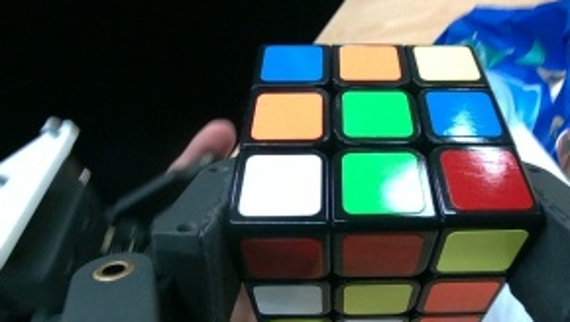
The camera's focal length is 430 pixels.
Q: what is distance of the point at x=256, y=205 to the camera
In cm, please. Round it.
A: Roughly 8cm.
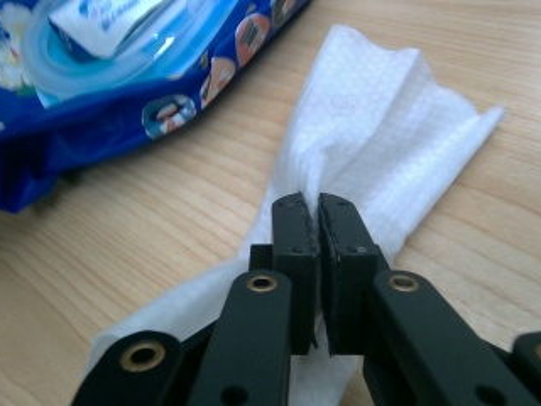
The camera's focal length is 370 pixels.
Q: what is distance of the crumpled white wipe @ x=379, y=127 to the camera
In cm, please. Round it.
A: Roughly 11cm.
